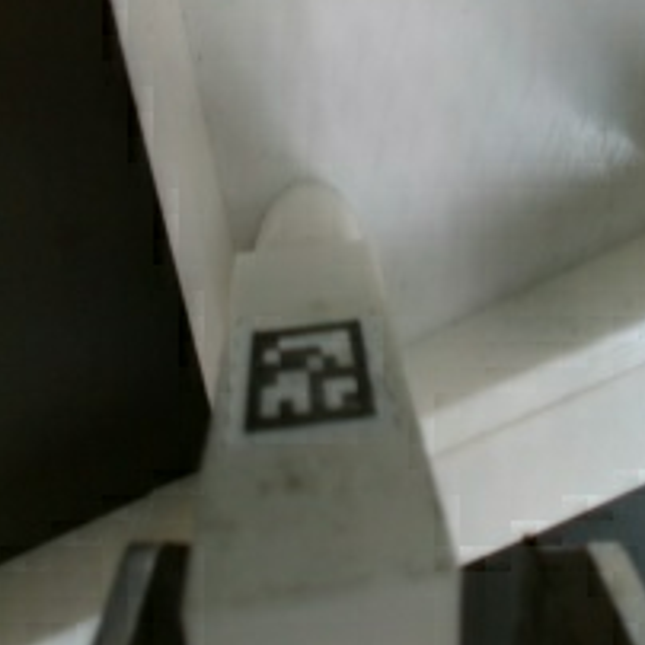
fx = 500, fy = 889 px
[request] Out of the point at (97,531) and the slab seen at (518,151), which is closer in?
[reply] The slab seen at (518,151)
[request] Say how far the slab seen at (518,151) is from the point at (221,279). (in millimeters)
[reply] 81 millimeters
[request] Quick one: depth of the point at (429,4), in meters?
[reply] 0.127 meters
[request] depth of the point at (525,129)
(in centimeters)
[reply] 13.4 centimeters
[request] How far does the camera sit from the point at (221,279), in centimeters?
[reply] 12.6 centimeters
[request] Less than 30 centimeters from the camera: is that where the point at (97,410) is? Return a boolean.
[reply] True
